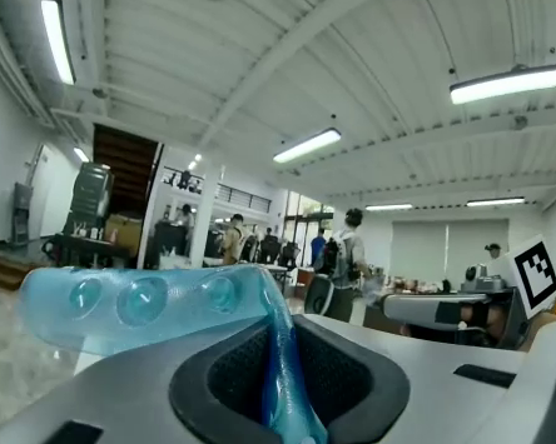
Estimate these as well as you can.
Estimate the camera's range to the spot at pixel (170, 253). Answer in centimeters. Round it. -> Approximately 262 centimeters.
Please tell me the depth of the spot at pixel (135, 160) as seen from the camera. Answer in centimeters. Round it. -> Maybe 323 centimeters.
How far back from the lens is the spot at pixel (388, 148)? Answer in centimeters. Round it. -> Roughly 233 centimeters from the viewpoint.
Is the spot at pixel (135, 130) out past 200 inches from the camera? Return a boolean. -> false
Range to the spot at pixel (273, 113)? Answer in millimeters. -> Its depth is about 2305 millimeters.
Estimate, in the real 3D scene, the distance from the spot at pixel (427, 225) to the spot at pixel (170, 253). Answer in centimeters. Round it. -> The distance is about 624 centimeters.
